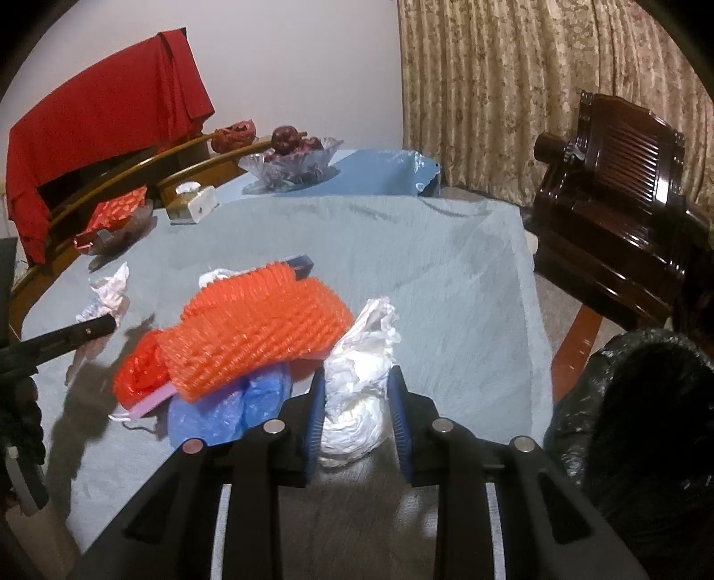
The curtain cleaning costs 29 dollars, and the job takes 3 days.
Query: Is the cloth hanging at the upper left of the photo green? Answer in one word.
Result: No
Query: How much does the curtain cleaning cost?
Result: The curtain cleaning costs 29 dollars.
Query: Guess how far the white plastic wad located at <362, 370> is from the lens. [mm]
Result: 126 millimetres
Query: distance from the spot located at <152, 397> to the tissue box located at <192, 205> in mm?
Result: 498 millimetres
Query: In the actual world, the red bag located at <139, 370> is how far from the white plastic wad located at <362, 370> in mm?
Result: 170 millimetres
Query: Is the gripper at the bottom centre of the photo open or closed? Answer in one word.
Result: Open
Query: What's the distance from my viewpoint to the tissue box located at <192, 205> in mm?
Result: 492 millimetres
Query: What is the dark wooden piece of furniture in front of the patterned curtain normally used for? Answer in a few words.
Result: Sitting on
